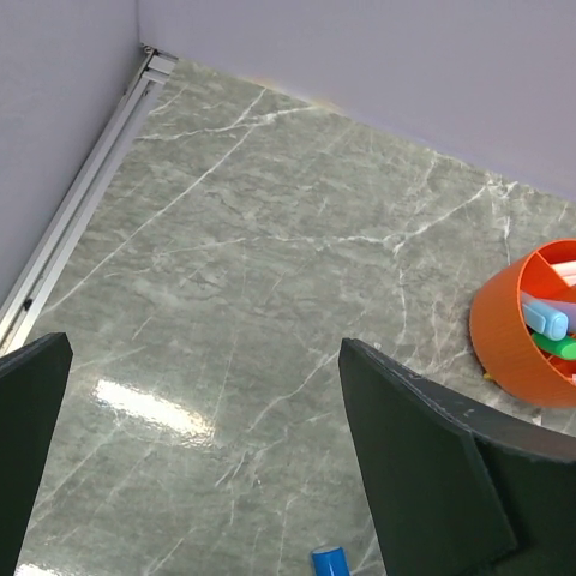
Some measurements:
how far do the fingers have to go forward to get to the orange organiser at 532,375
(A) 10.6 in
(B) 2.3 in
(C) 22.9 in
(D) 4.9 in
D
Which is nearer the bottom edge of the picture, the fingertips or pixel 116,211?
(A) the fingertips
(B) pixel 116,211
A
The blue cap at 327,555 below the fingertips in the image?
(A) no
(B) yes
B
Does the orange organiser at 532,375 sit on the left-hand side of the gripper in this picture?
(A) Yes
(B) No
B
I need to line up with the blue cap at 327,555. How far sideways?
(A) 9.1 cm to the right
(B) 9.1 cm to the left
A
